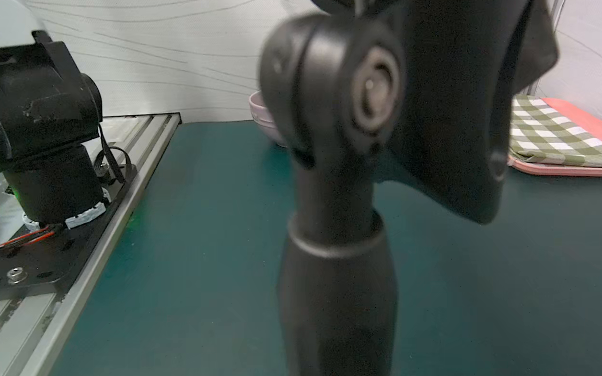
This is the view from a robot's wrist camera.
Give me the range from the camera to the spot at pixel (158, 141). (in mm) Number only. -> 531
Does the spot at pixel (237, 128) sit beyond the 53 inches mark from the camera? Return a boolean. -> false
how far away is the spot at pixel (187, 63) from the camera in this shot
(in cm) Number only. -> 61
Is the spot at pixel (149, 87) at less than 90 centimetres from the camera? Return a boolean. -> true
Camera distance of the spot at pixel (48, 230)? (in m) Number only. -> 0.32
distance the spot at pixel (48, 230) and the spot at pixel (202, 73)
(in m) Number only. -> 0.38
